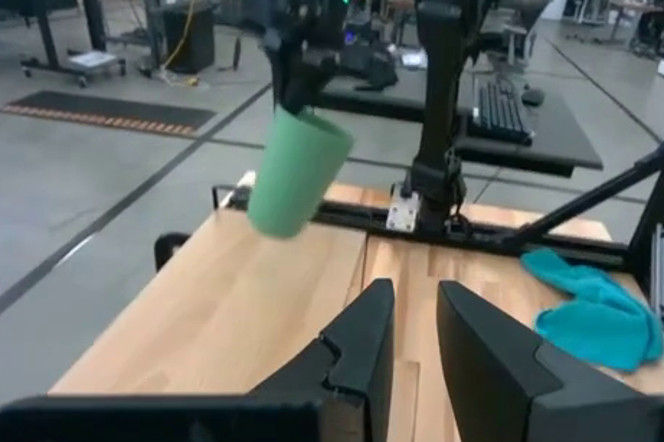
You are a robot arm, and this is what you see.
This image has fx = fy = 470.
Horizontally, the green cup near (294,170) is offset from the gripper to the left.
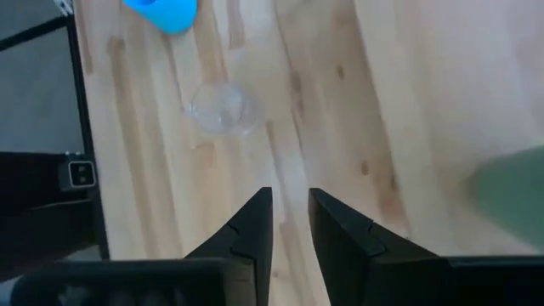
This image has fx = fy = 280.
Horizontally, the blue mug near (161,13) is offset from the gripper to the left.
